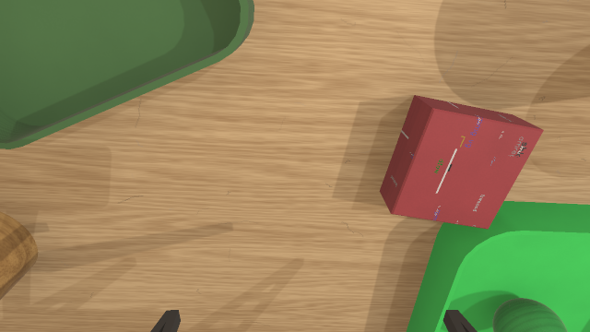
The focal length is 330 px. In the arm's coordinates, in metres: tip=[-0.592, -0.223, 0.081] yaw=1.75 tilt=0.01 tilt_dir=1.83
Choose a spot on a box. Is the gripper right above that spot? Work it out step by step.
Box: at (455, 162)
Where the gripper would land: (303, 200)
Error right in the picture ≈ 0.074 m
Error up in the picture ≈ 0.038 m
Picture right, in the arm's axes = (cos(yaw), sin(yaw)) = (cos(1.75), sin(1.75)) = (-0.178, 0.984)
Picture up, in the arm's axes = (-sin(yaw), cos(yaw)) = (-0.984, -0.178)
Move = error right × picture right + error up × picture up = 0.074 × (-0.178, 0.984) + 0.038 × (-0.984, -0.178) = (-0.051, 0.066) m
New position = tip + move = (-0.592, -0.223) + (-0.051, 0.066) = (-0.643, -0.157) m
Distance to move = √((-0.051)² + 0.066²) = 0.083 m
Lined up (within 0.02 m)? 0.083 ≥ 0.02, so no
